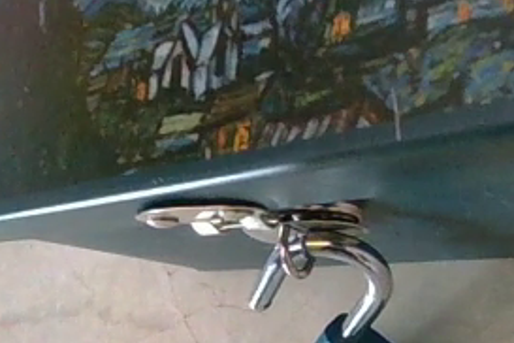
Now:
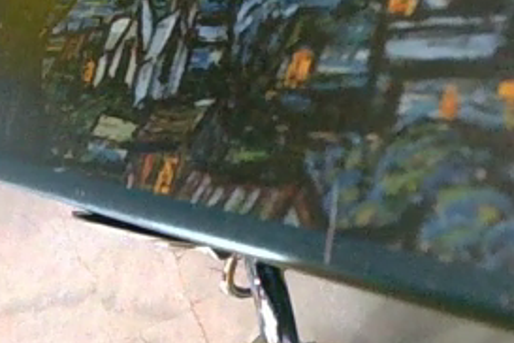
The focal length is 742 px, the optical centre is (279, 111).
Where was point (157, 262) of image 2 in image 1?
[150, 277]
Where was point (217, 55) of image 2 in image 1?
moved
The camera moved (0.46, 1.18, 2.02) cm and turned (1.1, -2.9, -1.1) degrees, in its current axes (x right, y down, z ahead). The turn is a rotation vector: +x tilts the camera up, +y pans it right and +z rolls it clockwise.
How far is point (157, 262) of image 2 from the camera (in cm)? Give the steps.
In image 1: (150, 277)
Lens distortion: small
Corrected for the turn = (150, 277) rotated by (-1.1, 2.9, 1.1) degrees = (185, 289)
Parallax in x = 185 − 157 = 28 px
Pixels from centre = 185 − 279 = -94 px
Depth = (focal length × move right − pixels from centre × move ahead) ÷ parallax = (742 × 0.46 − (-94) × 2.02) ÷ 28 = (341.32 − (-189.88)) ÷ 28 = 531.2 ÷ 28 = 19.0 cm
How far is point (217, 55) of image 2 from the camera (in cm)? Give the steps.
In image 1: it moved, so can't triangulate
Estimated depth ≈ 6.5 cm
